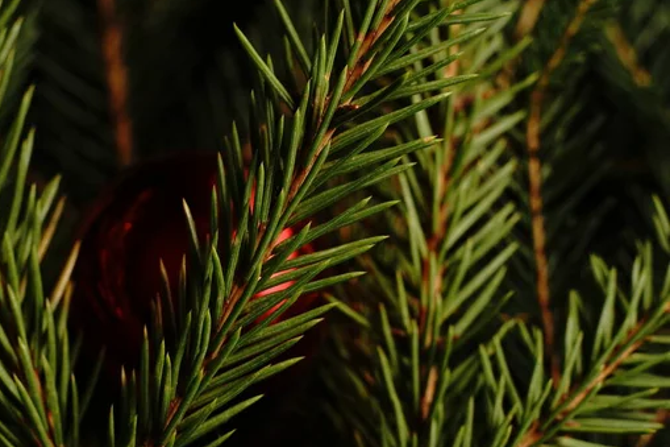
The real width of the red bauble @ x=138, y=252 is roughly 6 cm.
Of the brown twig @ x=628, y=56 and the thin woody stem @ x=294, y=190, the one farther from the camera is the brown twig.
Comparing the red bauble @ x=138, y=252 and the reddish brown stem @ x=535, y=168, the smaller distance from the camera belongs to the red bauble.
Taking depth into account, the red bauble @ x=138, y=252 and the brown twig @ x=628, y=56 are 18 cm apart.
